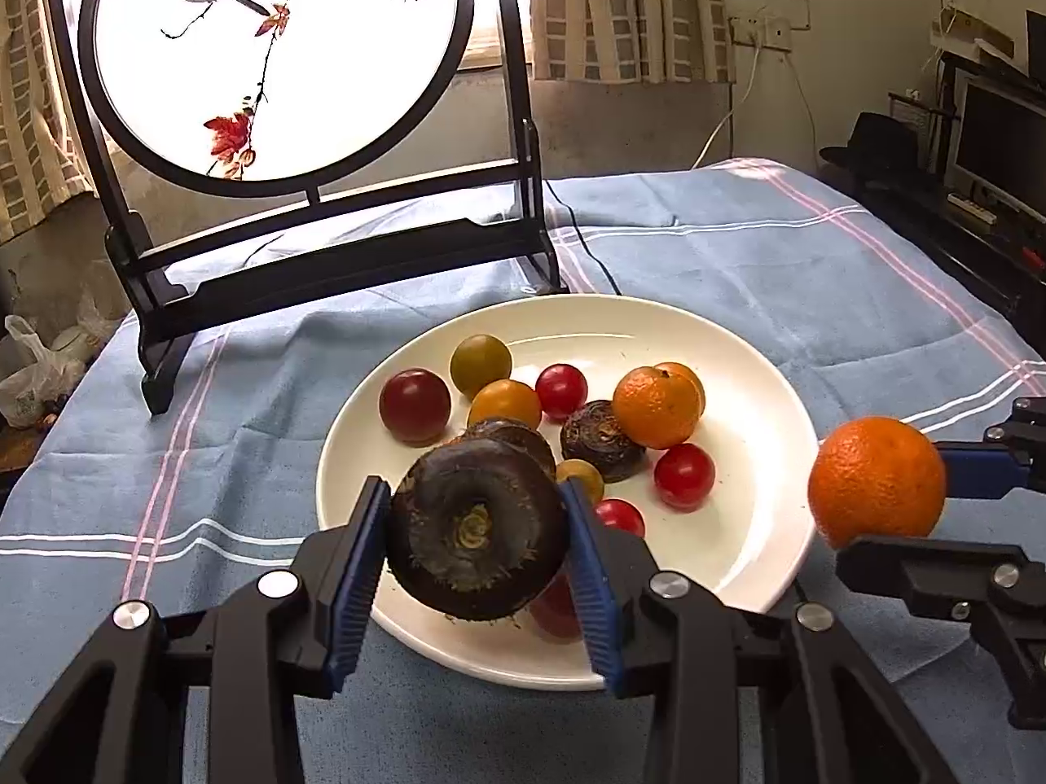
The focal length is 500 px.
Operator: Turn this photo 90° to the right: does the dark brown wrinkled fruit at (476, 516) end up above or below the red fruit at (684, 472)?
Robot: Above.
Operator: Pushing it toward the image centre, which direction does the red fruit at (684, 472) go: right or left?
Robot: Left.
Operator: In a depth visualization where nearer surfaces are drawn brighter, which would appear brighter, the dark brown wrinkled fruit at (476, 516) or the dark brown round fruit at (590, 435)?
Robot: The dark brown wrinkled fruit.
